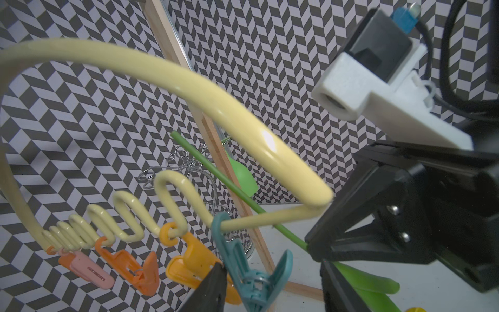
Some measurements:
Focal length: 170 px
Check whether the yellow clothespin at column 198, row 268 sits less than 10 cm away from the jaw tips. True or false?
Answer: True
